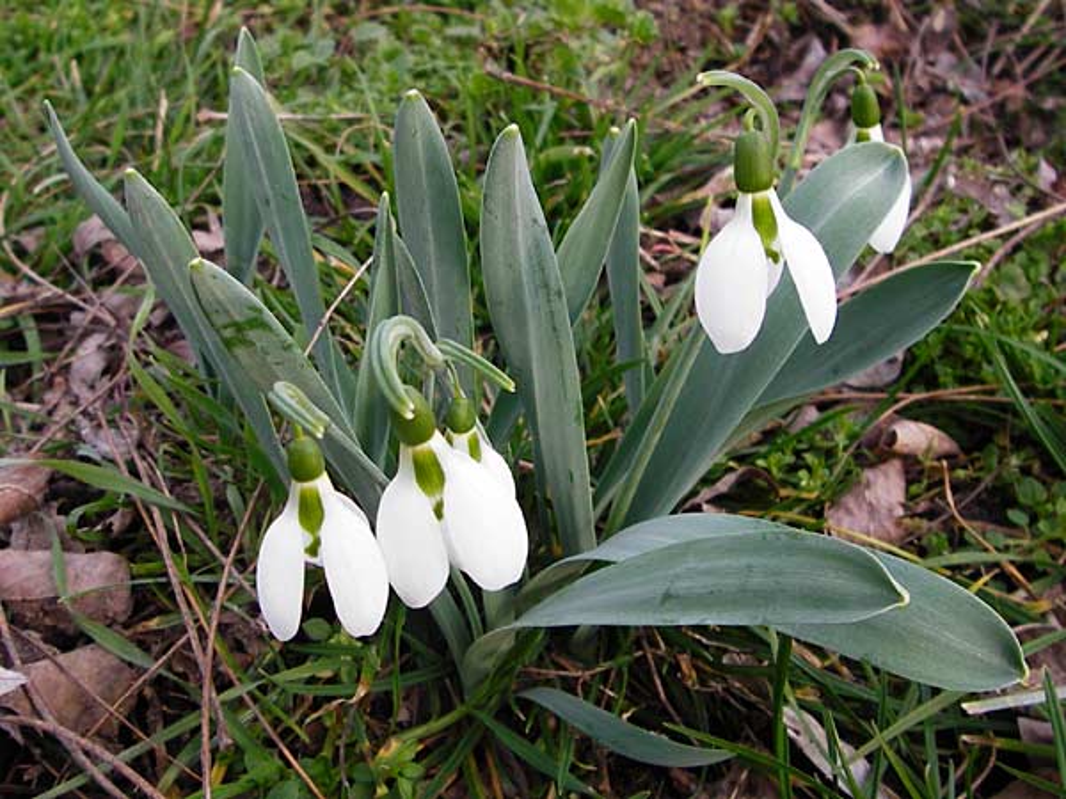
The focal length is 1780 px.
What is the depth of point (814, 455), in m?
0.448
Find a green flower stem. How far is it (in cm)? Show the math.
Pixel: (816, 103)
Edges: (779, 192), (850, 48)
Size in pixels = √((850 − 779)² + (192 − 48)²) = 161 px
Physical size ≈ 3.1 cm
Distance = focal length × physical size / size in pixels = 1780 × 3.1 / 161 = 34.3 cm
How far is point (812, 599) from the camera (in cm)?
30.6
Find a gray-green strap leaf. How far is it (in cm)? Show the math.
Pixel: (535, 332)
Edges: (496, 141), (581, 549)
Size in pixels = √((581 − 496)² + (549 − 141)²) = 417 px
Physical size ≈ 8.2 cm
Distance = focal length × physical size / size in pixels = 1780 × 8.2 / 417 = 35.0 cm
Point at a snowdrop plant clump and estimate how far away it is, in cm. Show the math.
Pixel: (546, 402)
Edges: (77, 189), (1008, 629)
Size in pixels = √((1008 − 77)² + (629 − 189)²) = 1030 px
Physical size ≈ 20.1 cm
Distance = focal length × physical size / size in pixels = 1780 × 20.1 / 1030 = 34.7 cm
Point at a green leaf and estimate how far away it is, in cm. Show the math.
Pixel: (890, 636)
Edges: (624, 530), (1024, 668)
Size in pixels = √((1024 − 624)² + (668 − 530)²) = 423 px
Physical size ≈ 7.6 cm
Distance = focal length × physical size / size in pixels = 1780 × 7.6 / 423 = 32.0 cm
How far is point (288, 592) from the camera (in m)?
0.294
